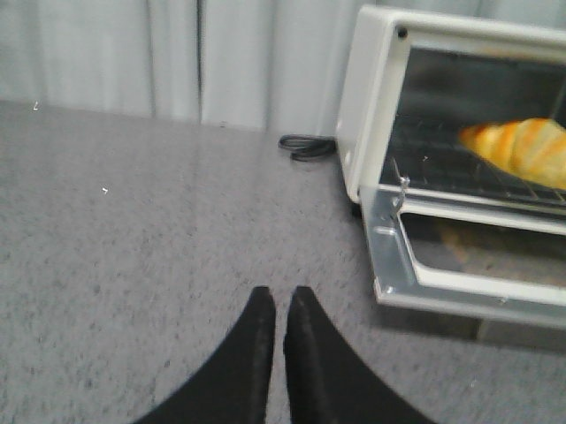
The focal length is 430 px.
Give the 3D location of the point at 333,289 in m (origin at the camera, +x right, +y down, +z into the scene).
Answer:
(0.039, 0.074, 0.337)

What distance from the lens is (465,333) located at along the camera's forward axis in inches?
12.11

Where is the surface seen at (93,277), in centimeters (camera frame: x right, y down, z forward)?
(-13.7, 6.0, 31.7)

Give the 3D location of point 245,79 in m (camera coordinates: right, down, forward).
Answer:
(-0.057, -0.172, 0.657)

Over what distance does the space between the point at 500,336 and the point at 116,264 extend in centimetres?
27.8

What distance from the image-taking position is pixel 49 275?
31.4 centimetres

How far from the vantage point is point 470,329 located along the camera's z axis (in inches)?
12.14

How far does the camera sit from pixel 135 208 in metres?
0.414

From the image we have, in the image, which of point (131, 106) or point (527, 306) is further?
point (131, 106)

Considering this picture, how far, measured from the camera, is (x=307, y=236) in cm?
40.4

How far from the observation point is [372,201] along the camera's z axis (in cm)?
39.5

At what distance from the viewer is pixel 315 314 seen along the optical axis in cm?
9.5

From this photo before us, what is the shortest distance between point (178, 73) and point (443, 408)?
56.3cm

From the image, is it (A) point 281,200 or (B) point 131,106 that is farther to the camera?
(B) point 131,106

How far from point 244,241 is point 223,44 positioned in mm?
365

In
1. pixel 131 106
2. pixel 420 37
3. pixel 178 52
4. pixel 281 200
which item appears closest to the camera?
pixel 420 37

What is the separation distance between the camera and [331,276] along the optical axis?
0.352 meters

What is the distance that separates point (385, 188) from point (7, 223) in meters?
0.334

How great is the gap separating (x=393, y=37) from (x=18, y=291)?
1.104ft

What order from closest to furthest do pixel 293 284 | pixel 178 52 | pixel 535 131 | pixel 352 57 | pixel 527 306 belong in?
pixel 527 306, pixel 293 284, pixel 535 131, pixel 352 57, pixel 178 52

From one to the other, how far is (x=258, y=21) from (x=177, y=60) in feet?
0.435

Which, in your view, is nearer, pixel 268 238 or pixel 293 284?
pixel 293 284

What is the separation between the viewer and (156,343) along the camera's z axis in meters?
0.269
